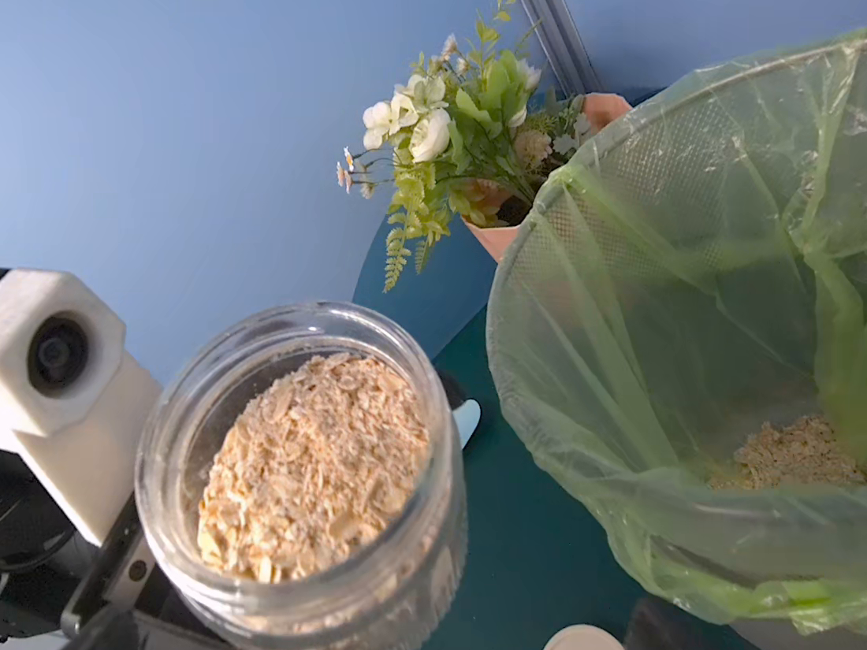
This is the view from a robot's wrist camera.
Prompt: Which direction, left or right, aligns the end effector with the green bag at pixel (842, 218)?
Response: right

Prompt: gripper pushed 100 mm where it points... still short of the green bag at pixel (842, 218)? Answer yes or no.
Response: yes

